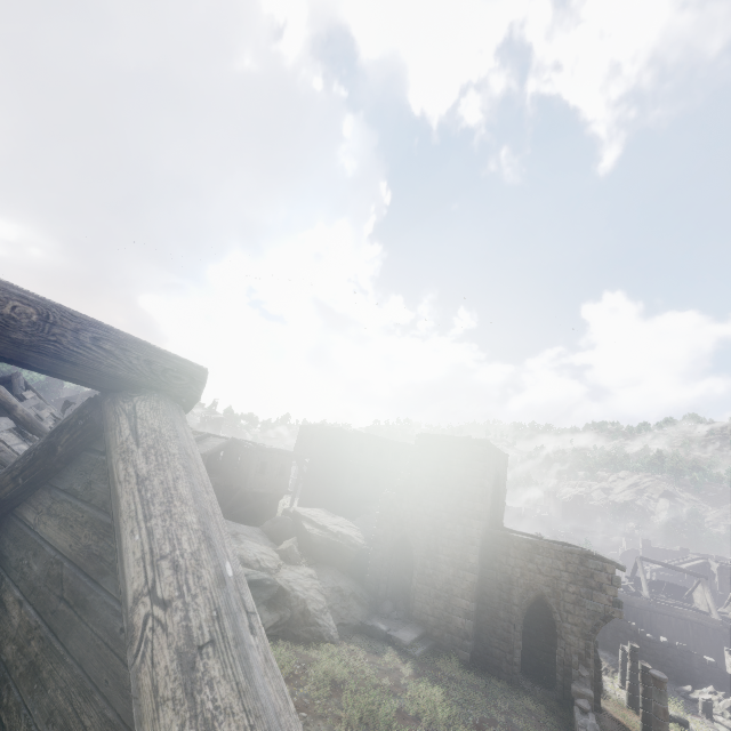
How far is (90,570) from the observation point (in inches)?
76.7

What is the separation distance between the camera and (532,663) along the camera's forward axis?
1922 cm

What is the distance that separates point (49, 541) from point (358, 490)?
33.0 m

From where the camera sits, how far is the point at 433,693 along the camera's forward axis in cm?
1264

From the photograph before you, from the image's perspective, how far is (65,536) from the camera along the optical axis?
2254 mm

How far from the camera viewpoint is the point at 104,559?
1.92m

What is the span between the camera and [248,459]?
85.9 feet

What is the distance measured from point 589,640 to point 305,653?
1237cm

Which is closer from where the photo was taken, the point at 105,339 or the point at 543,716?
the point at 105,339

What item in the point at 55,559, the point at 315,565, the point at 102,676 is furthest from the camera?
the point at 315,565

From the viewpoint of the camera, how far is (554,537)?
65.2 metres

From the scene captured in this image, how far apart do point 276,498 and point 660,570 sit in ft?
170

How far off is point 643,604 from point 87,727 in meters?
43.9

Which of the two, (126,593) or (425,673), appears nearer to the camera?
(126,593)

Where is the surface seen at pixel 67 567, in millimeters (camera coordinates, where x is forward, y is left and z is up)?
(2094, 1704, -1155)

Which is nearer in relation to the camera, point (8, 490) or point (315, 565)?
point (8, 490)

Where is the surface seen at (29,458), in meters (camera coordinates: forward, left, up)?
(2.71, 2.49, -0.69)

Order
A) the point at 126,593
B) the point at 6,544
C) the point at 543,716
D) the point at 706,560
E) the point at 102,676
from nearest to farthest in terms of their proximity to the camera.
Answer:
the point at 126,593, the point at 102,676, the point at 6,544, the point at 543,716, the point at 706,560

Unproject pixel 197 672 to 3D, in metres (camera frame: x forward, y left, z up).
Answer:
(1.21, 0.56, -1.02)

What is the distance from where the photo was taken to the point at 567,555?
17.5 metres

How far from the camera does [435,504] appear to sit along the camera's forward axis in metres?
20.2

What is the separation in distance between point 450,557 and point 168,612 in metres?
20.4

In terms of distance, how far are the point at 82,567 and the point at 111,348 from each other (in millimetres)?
1267
